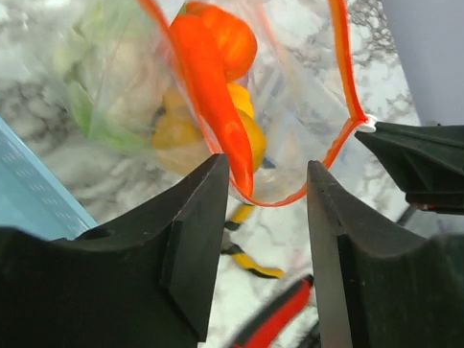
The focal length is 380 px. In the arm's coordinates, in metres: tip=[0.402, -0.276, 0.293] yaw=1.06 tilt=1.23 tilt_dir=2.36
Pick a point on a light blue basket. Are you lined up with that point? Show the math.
Light blue basket: pixel (16, 194)
Going straight down, the gripper lands at: (102, 200)
Offset right in the picture ~ -0.069 m
Offset up in the picture ~ 0.003 m
Picture right, in the arm's axes = (cos(yaw), sin(yaw)) = (cos(1.06), sin(1.06)) = (0.489, 0.872)
Picture up, in the arm's axes = (-sin(yaw), cos(yaw)) = (-0.872, 0.489)
Move = offset right * picture right + offset up * picture up = -0.069 * (0.489, 0.872) + 0.003 * (-0.872, 0.489) = (-0.036, -0.059) m
Goal = tip + move = (0.402, -0.276) + (-0.036, -0.059) = (0.366, -0.335) m
Length of the move = sqrt((-0.036)**2 + (-0.059)**2) = 0.069 m
Lined up (within 0.02 m)? 0.069 >= 0.02, so no
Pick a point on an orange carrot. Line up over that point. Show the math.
Orange carrot: pixel (194, 43)
Going straight down, the gripper lands at: (102, 200)
Offset right in the picture ~ 0.011 m
Offset up in the picture ~ 0.100 m
Picture right, in the arm's axes = (cos(yaw), sin(yaw)) = (cos(1.06), sin(1.06)) = (0.489, 0.872)
Picture up, in the arm's axes = (-sin(yaw), cos(yaw)) = (-0.872, 0.489)
Move = offset right * picture right + offset up * picture up = 0.011 * (0.489, 0.872) + 0.100 * (-0.872, 0.489) = (-0.082, 0.058) m
Goal = tip + move = (0.402, -0.276) + (-0.082, 0.058) = (0.320, -0.218) m
Length of the move = sqrt((-0.082)**2 + 0.058**2) = 0.100 m
Lined up before moving (within 0.02 m)? 0.100 >= 0.02, so no
